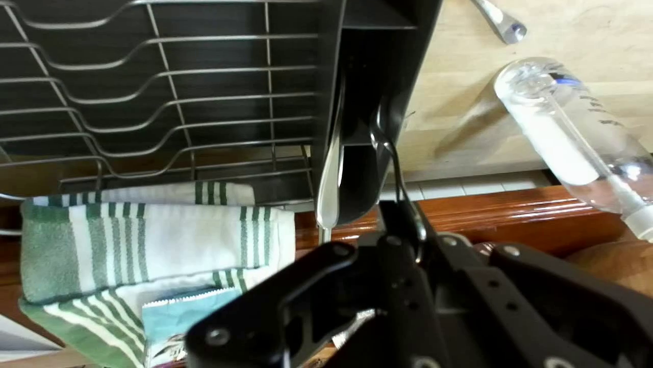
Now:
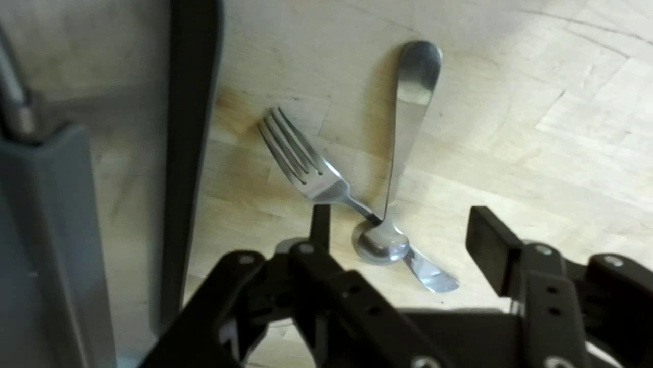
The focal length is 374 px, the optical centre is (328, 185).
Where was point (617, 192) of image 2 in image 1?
out of view
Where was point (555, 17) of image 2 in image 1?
out of view
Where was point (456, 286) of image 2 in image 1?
[524, 32]
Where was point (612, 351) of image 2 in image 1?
on the gripper
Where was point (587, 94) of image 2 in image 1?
out of view
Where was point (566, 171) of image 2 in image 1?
out of view
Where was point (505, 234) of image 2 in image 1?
on the gripper
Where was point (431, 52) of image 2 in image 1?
out of view
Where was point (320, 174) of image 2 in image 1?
out of view
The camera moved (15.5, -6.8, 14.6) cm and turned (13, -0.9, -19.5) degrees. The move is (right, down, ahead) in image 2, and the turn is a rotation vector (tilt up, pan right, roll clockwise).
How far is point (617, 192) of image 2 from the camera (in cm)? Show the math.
In image 1: out of view, so can't triangulate
Estimated depth ≈ 22.0 cm
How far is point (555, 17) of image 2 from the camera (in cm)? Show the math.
In image 1: out of view, so can't triangulate
Estimated depth ≈ 15.9 cm
